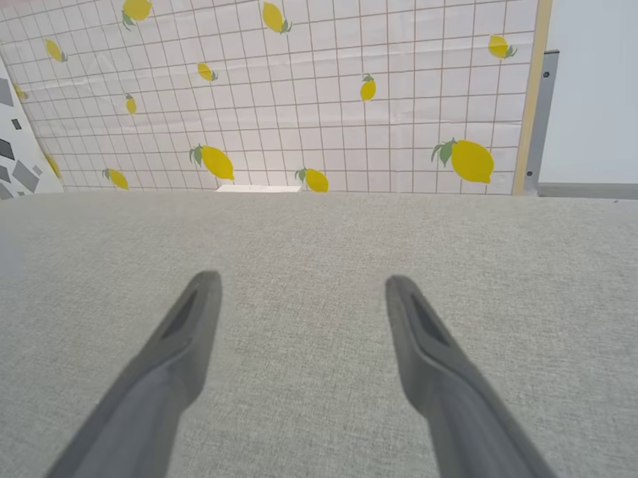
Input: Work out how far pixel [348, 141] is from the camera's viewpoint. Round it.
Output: Maybe 0.92 m.
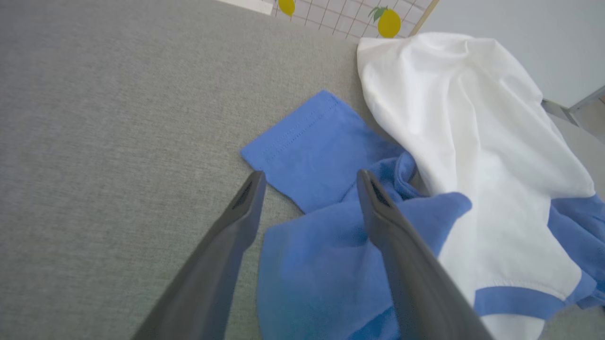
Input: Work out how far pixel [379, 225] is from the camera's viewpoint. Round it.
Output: Maybe 0.08 m.
